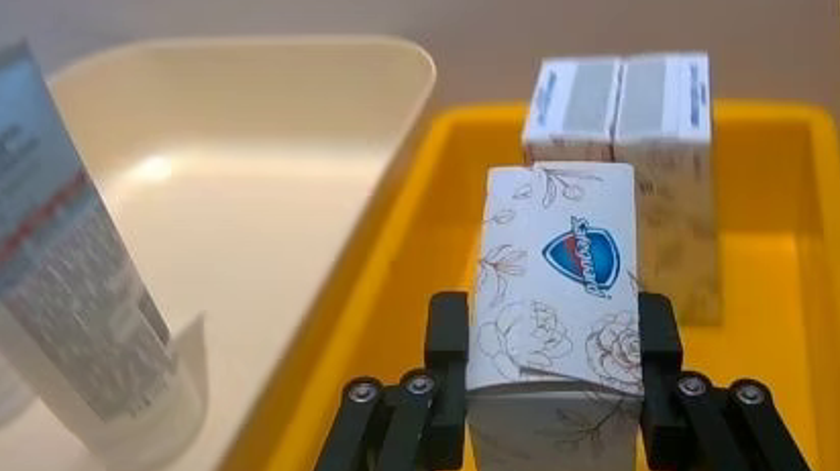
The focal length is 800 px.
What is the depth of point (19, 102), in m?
0.270
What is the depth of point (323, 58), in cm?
46.0
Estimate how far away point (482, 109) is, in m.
0.386
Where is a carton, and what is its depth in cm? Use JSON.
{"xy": [553, 372], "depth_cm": 15.0}
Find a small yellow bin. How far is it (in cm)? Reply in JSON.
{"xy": [794, 331], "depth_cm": 33.5}
